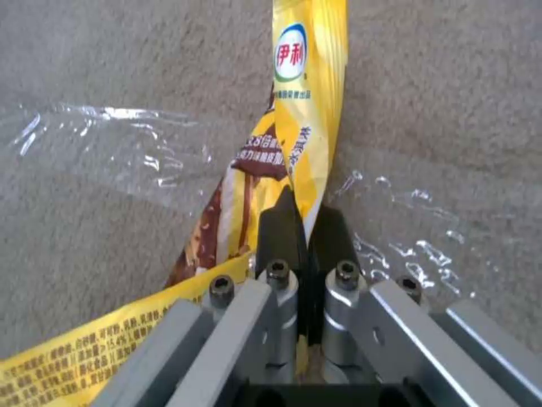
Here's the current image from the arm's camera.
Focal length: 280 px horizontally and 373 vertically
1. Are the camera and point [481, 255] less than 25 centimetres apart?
yep
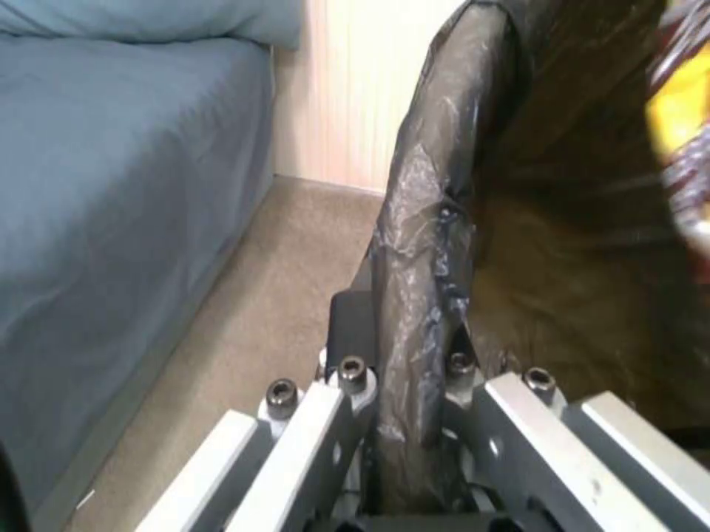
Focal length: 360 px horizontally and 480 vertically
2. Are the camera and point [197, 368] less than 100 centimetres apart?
yep
